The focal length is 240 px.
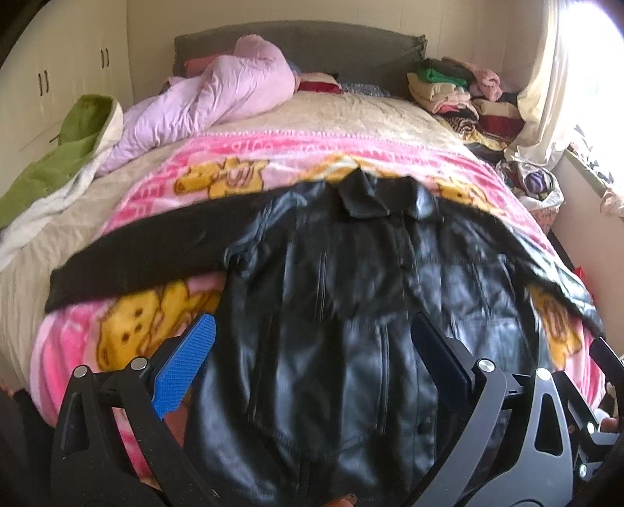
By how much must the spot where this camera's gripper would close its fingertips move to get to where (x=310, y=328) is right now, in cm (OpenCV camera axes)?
(0.0, 4.2, 11.0)

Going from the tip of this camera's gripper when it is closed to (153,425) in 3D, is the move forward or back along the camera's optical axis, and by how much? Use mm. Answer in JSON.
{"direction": "back", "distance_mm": 90}

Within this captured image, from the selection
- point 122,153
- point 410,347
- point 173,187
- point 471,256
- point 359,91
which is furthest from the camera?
point 359,91

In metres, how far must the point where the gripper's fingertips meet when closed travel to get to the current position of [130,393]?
0.10

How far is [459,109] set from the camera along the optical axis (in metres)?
1.08

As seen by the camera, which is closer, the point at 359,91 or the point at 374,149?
the point at 374,149

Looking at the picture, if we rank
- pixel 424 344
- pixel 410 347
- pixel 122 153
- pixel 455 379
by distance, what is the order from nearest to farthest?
pixel 455 379 → pixel 424 344 → pixel 410 347 → pixel 122 153

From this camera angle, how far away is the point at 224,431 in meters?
0.16

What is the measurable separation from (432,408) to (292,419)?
135 mm

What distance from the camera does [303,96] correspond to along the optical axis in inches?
45.23

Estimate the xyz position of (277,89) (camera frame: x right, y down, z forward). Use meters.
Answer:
(-0.139, -0.685, 0.838)

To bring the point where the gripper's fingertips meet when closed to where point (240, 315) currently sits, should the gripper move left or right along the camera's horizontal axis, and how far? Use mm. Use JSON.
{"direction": "left", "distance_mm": 74}

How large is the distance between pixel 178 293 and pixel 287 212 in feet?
0.65

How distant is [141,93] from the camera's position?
60.14 inches

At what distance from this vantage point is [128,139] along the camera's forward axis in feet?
1.90

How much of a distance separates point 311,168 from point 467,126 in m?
1.30

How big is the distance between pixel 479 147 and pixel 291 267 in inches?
61.80

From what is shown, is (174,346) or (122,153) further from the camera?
(122,153)

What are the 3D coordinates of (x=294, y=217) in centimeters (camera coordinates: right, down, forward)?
(-2.4, -5.2, 35.9)

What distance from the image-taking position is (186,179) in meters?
0.45

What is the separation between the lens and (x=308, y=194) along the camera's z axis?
40.0 centimetres

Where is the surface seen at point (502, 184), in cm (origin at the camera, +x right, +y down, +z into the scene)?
(58.6, -21.0, 54.7)

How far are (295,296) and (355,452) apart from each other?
18.0 cm

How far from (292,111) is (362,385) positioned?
3.396 feet

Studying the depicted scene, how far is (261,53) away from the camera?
0.80 metres

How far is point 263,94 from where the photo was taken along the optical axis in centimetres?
79.9
